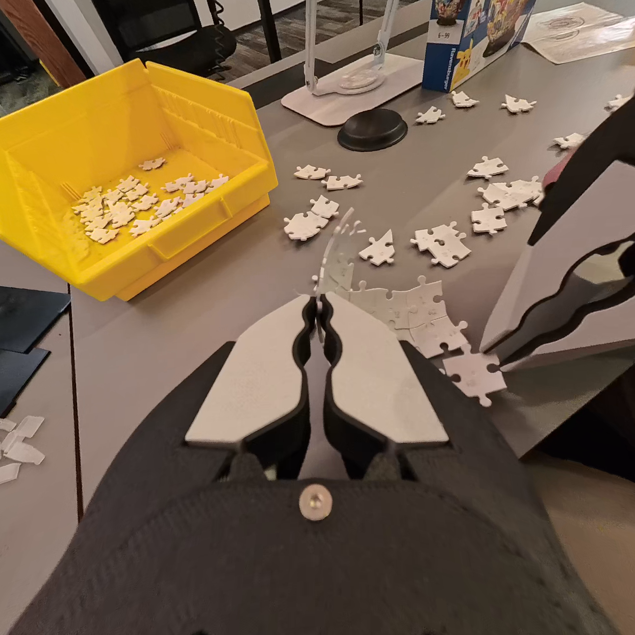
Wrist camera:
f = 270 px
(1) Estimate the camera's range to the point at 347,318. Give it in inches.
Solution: About 4.2 in
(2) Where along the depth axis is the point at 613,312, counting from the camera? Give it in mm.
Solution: About 117 mm
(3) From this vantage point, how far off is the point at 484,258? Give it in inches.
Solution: About 8.8 in
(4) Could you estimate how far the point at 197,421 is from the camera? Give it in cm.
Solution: About 6.7 cm
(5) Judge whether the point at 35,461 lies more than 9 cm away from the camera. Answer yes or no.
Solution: Yes
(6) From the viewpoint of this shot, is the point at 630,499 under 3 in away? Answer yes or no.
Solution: No
